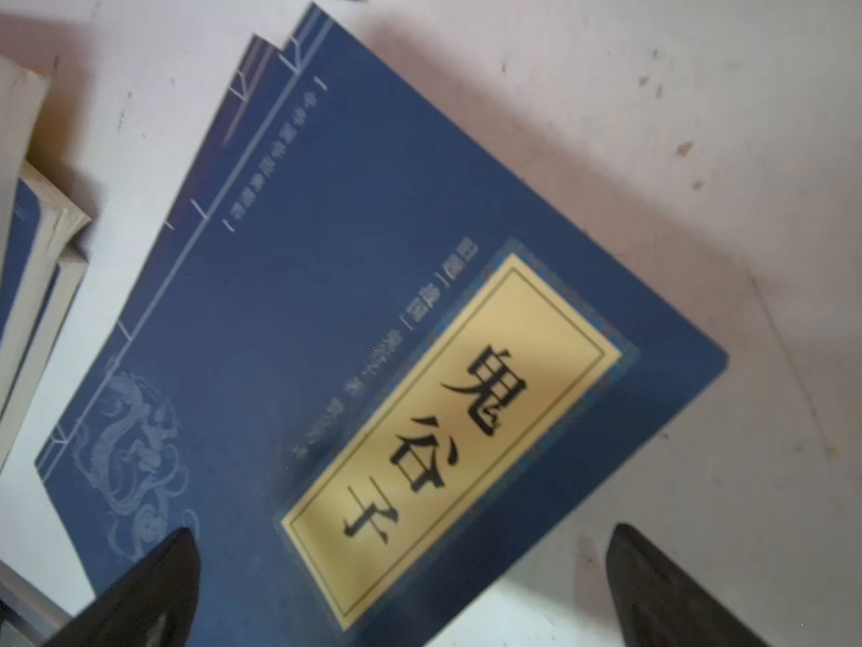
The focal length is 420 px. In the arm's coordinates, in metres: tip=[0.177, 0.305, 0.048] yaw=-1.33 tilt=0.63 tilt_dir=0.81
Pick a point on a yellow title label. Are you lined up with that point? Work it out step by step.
Yellow title label: at (451, 436)
Spot straight below the gripper: (426, 528)
Gap right in the picture ~ 0.006 m
Gap up in the picture ~ 0.022 m
Picture right, in the arm's axes = (cos(yaw), sin(yaw)) = (cos(-1.33), sin(-1.33)) = (0.238, -0.971)
Picture up, in the arm's axes = (-sin(yaw), cos(yaw)) = (0.971, 0.238)
Move = gap right * picture right + gap up * picture up = 0.006 * (0.238, -0.971) + 0.022 * (0.971, 0.238) = (0.023, -0.001) m
Goal = tip + move = (0.177, 0.305) + (0.023, -0.001) = (0.200, 0.304) m
Distance to move = sqrt(0.023**2 + (-0.001)**2) = 0.023 m
Lined up (within 0.02 m)? 0.023 >= 0.02, so no
